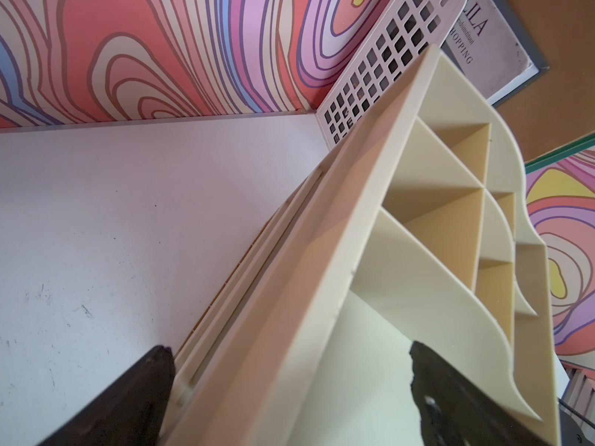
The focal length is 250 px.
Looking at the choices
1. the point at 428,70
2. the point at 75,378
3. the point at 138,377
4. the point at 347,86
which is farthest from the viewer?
the point at 347,86

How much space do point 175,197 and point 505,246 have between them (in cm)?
34.0

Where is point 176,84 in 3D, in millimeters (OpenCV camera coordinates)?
(-168, -179, 335)

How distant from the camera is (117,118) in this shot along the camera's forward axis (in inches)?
13.19

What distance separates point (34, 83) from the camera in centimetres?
25.6

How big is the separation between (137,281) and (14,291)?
0.102 m

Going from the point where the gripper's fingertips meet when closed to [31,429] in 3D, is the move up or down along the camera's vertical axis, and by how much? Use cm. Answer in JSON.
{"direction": "down", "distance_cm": 12.0}

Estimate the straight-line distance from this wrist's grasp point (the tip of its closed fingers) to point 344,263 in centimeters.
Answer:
4.9

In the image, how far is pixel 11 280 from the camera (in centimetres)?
23.3

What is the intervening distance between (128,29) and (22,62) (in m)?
0.107

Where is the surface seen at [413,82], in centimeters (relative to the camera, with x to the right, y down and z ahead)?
(4.9, -5.6, 10.7)

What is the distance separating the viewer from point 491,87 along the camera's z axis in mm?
265

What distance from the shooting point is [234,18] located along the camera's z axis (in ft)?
0.977

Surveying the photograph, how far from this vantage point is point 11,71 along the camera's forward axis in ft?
0.780

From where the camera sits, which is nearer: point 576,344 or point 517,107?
point 517,107

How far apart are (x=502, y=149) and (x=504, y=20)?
189mm

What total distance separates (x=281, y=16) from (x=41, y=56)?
10.59 inches

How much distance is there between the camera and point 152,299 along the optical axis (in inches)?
11.06

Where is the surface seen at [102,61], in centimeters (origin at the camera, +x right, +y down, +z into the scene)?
(-21.9, -17.0, 27.0)

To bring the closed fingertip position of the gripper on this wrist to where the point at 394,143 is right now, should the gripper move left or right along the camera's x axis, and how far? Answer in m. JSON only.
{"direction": "right", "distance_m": 0.038}

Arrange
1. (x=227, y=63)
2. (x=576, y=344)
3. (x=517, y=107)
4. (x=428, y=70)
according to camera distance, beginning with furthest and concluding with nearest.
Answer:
1. (x=576, y=344)
2. (x=227, y=63)
3. (x=517, y=107)
4. (x=428, y=70)

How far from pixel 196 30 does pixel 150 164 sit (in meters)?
0.164

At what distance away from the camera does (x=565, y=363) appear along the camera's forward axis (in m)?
0.645

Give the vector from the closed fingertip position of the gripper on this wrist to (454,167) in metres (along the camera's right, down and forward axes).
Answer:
(0.081, -0.075, 0.030)

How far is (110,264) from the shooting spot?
0.896ft

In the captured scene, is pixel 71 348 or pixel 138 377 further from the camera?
pixel 71 348

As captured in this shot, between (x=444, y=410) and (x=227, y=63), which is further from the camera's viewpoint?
(x=227, y=63)
